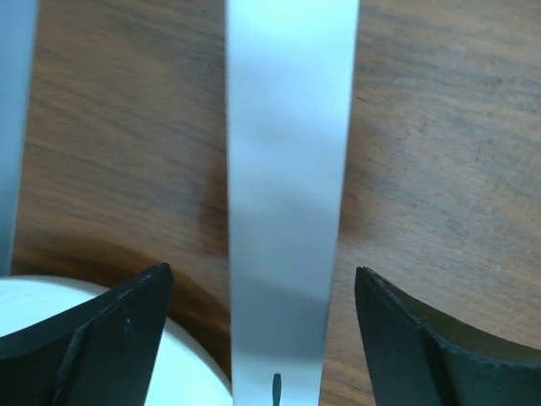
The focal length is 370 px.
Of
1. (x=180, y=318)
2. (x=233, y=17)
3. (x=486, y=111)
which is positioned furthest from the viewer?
(x=180, y=318)

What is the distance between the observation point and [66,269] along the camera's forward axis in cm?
19.7

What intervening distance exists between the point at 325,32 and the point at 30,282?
0.162m

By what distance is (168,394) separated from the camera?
0.199m

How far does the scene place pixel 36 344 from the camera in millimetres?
74

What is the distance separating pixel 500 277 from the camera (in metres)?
0.171

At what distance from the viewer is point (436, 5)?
0.450 ft

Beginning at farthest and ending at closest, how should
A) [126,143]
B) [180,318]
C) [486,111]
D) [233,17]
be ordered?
1. [180,318]
2. [126,143]
3. [486,111]
4. [233,17]

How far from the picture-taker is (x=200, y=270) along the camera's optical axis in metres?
0.188

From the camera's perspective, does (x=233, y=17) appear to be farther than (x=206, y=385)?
No

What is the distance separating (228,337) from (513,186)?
6.22 inches

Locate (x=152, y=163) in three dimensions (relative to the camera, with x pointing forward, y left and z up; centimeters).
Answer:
(17.1, 5.4, 1.8)

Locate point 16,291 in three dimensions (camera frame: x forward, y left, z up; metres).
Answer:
(0.174, 0.118, -0.041)

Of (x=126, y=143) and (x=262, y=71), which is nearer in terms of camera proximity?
(x=262, y=71)

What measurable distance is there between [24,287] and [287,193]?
0.457 feet

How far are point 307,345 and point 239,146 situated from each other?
7.3 centimetres

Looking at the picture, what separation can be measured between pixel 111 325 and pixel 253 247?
0.149 feet

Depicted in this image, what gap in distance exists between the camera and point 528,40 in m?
0.137

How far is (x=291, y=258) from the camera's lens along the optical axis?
0.386 feet

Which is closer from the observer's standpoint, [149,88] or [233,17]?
[233,17]

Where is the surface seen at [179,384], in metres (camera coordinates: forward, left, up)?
(0.194, 0.048, -0.096)

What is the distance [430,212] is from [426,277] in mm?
34

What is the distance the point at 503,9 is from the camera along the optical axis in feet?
0.443
